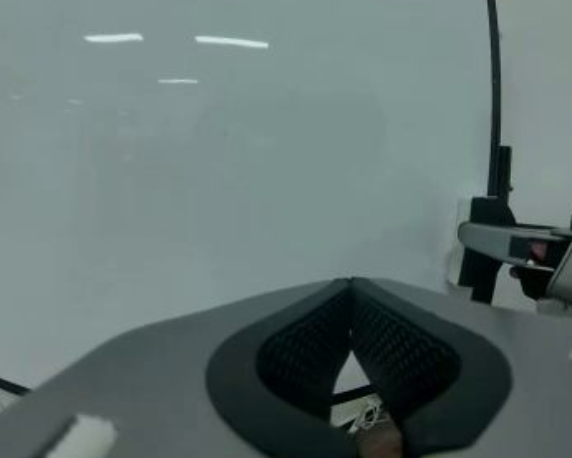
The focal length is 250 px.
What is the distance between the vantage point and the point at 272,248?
22.4 cm

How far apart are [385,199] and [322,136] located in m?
0.090

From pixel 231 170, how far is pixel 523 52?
102.1 cm

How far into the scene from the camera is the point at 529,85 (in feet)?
1.557

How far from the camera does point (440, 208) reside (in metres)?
0.251

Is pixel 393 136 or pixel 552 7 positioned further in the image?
pixel 552 7

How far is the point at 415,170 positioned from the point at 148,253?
25.8cm

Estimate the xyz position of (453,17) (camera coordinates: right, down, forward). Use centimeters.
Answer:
(19.3, -25.1, 18.3)

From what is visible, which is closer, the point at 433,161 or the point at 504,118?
the point at 433,161

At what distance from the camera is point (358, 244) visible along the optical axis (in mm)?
241

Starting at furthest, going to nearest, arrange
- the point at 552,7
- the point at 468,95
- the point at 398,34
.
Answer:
the point at 552,7 → the point at 468,95 → the point at 398,34

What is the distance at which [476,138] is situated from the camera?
0.236 metres

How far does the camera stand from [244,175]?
20.3 cm

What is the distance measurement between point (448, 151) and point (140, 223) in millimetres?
311

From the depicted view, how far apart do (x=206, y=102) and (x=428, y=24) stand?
0.251m

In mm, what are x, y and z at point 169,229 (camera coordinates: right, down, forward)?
(-93, 3, 205)

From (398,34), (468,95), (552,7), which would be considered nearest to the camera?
(398,34)

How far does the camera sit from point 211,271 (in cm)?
22.1

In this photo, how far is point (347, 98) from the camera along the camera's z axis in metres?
0.197

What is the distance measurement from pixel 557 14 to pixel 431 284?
990 millimetres

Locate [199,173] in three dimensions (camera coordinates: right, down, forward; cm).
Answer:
(-6.8, -4.1, 19.6)

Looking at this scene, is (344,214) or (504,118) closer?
(344,214)

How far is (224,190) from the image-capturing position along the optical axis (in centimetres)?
20.4
